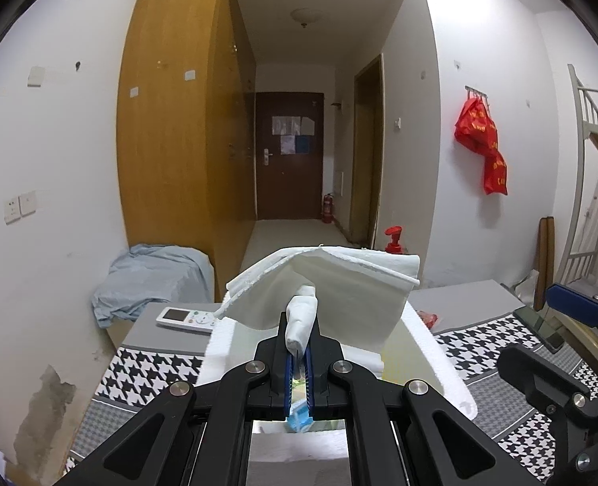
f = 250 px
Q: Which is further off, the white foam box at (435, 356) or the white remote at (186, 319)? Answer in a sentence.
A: In terms of distance to the camera, between the white foam box at (435, 356) and the white remote at (186, 319) the larger belongs to the white remote.
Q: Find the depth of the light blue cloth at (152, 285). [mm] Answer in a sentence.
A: Looking through the camera, the light blue cloth at (152, 285) is about 973 millimetres away.
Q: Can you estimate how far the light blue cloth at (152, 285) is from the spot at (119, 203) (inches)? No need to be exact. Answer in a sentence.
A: Going straight from the spot at (119, 203) to the light blue cloth at (152, 285) covers 25 inches.
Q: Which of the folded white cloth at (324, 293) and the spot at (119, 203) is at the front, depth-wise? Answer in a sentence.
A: Of the folded white cloth at (324, 293) and the spot at (119, 203), the lower depth value goes to the folded white cloth at (324, 293).
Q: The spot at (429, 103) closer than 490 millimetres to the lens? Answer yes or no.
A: no
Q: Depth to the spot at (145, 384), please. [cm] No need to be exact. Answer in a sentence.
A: Measured from the camera, the spot at (145, 384) is 27 centimetres away.
